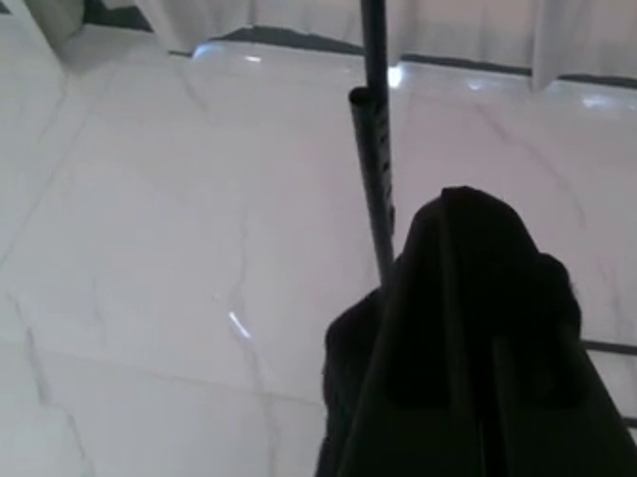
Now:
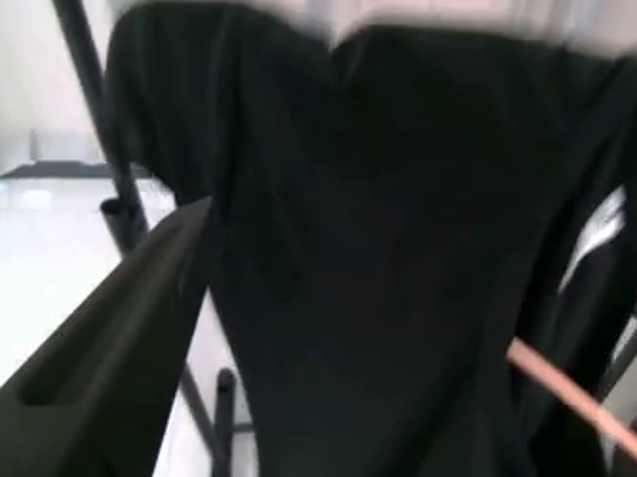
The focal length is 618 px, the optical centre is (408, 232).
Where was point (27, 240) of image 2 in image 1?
[240, 104]
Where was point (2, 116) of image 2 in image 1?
out of view
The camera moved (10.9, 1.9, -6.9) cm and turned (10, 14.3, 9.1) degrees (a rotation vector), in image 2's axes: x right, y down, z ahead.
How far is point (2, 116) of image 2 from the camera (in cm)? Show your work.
In image 1: out of view, so can't triangulate
Depth ≈ 149.4 cm
